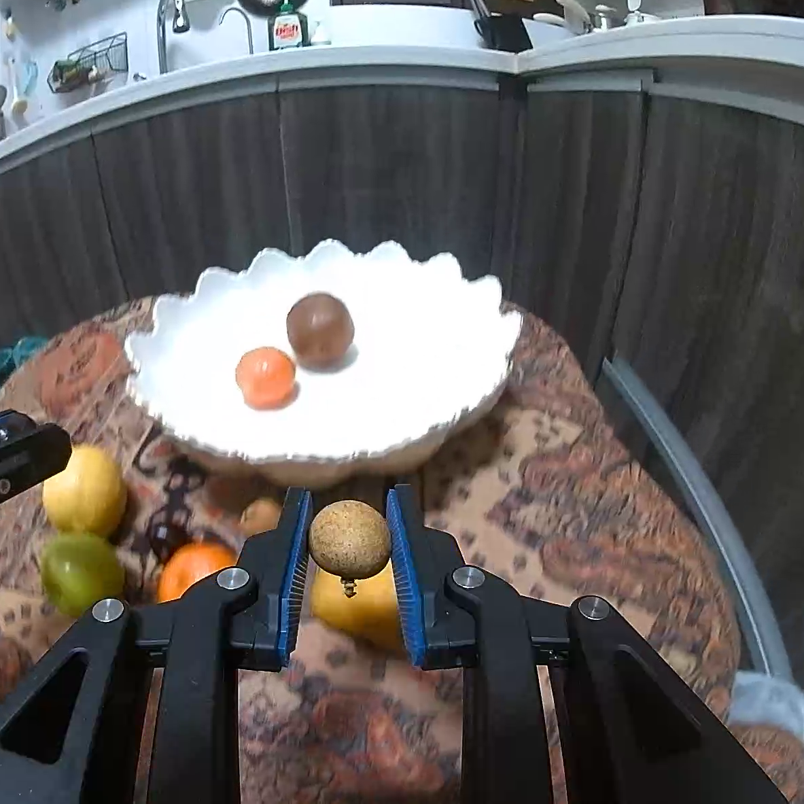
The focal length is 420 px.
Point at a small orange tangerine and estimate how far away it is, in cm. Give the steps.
Pixel: (265, 376)
Edge pixels: (263, 346), (268, 409)
Size in the image = sqrt((268 - 263)**2 + (409 - 346)**2) = 63 px
True size ~ 4.5 cm
Depth = focal length * true size / size in the image = 420 * 4.5 / 63 = 30.0 cm
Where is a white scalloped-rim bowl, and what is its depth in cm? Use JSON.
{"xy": [179, 328], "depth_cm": 33.2}
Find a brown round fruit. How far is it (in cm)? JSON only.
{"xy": [319, 332], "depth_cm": 31.6}
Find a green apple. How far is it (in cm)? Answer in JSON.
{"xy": [80, 573], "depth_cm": 15.7}
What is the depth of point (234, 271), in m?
0.816
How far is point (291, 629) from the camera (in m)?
0.069
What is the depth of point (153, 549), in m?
0.199
